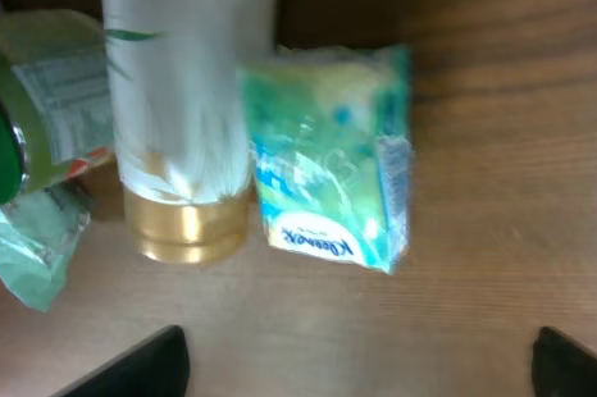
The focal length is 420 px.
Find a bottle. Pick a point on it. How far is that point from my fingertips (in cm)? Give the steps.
Where the fingertips would meet: pixel (354, 349), depth ≈ 9.5 cm
Bottle: pixel (30, 96), depth ≈ 14.5 cm
Ahead = object depth - fingertip depth = 14.5 - 9.5 = 5.0 cm
Right of the fingertips ≈ -11.4 cm
Down from the fingertips ≈ -7.0 cm
Straight-line distance = √(ahead² + right² + down²) = √(5.0² + (-11.4)² + (-7.0)²) = 14.3 cm
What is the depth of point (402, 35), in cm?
13.6
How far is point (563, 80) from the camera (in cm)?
12.3
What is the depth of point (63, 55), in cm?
15.8
